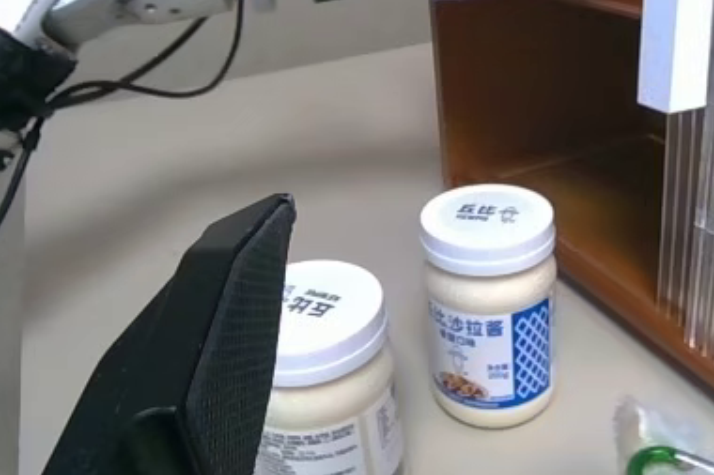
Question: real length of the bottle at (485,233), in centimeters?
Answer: Looks like 10.0 centimeters.

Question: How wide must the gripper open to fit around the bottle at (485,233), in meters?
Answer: About 0.049 meters, judging by the image.

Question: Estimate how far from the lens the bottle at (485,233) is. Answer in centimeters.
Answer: 28.1 centimeters, roughly.

